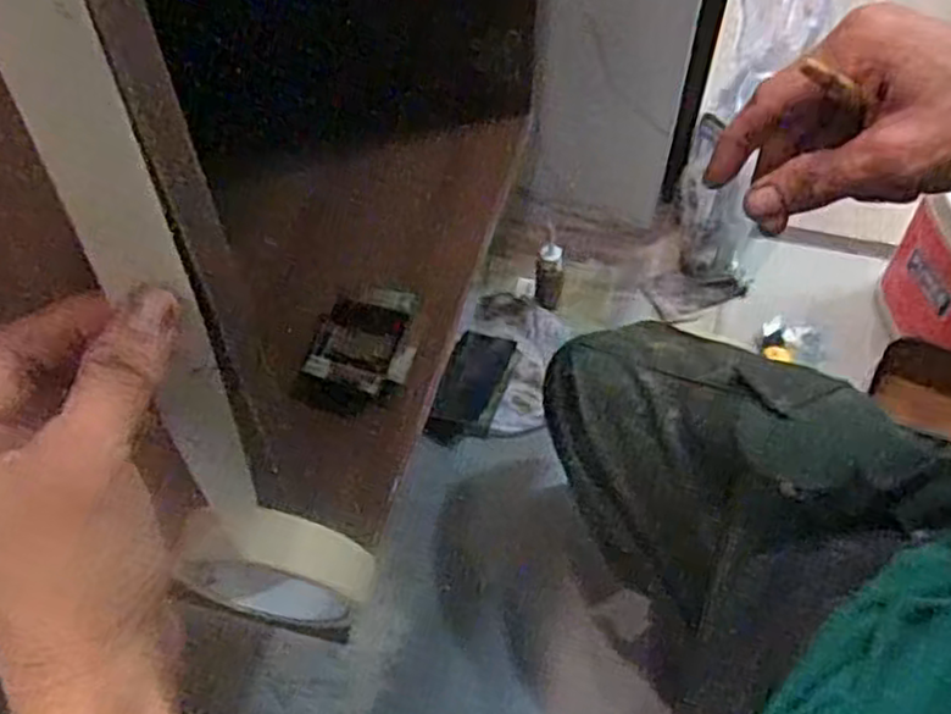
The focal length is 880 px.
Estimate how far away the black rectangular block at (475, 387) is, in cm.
95.5
